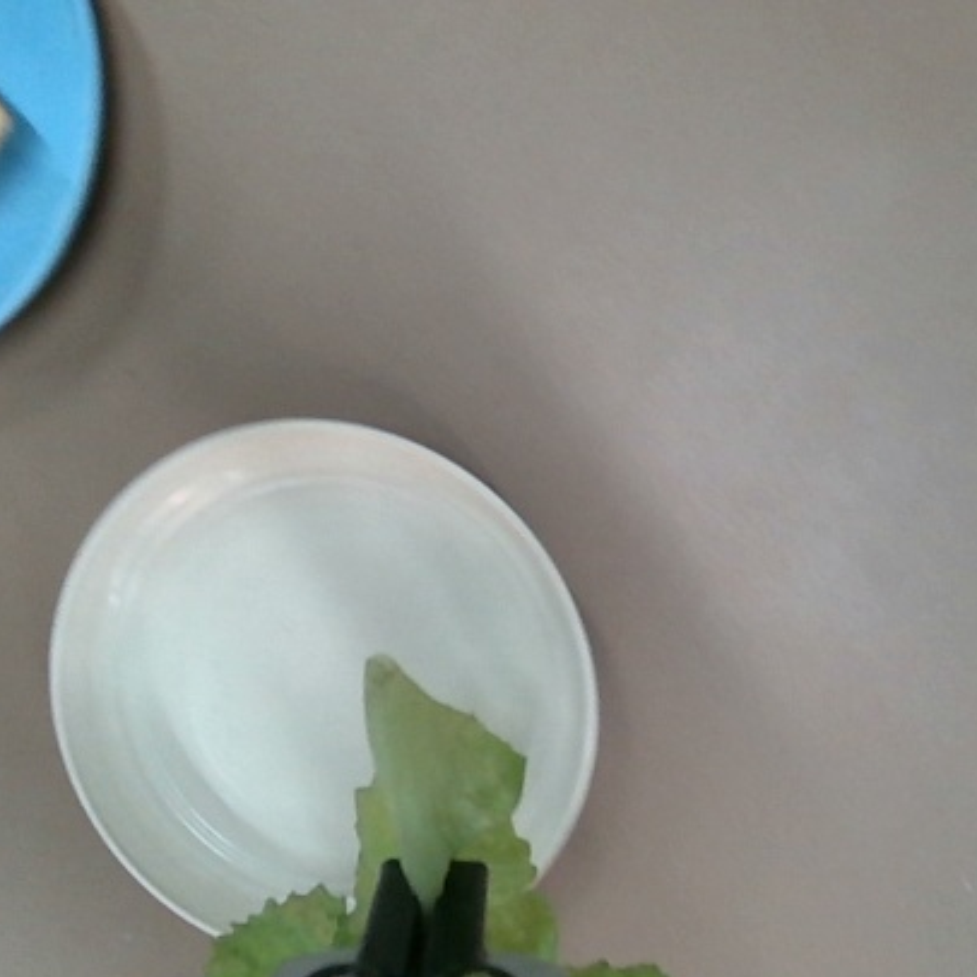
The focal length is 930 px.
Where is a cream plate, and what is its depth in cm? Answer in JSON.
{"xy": [287, 552], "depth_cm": 33.8}
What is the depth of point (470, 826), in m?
0.17
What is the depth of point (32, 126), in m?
0.32
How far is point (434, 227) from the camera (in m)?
0.32
